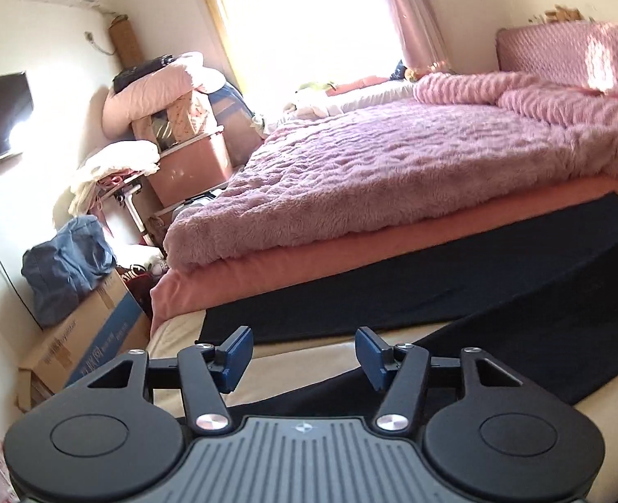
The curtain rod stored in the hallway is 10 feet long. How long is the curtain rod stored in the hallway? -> The curtain rod is 10 feet long.
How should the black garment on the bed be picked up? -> Pinch the fabric and lift gently.
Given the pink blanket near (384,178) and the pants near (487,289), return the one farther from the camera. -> The pink blanket.
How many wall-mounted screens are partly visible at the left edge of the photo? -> There is one screen at the left edge.
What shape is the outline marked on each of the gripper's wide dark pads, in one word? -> Oval
